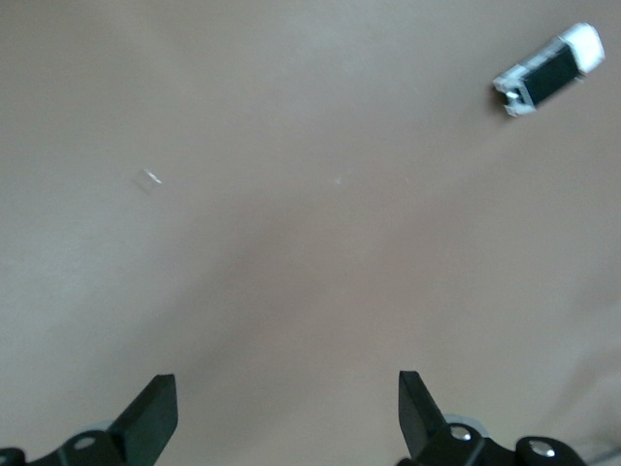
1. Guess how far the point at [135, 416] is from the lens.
11.8 cm.
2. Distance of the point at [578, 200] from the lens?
53.8 cm.
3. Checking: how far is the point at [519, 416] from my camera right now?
63.3 cm.
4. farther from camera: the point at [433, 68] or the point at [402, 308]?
The point at [402, 308].
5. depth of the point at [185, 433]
58.2 cm.
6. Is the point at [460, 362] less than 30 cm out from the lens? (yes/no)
No.
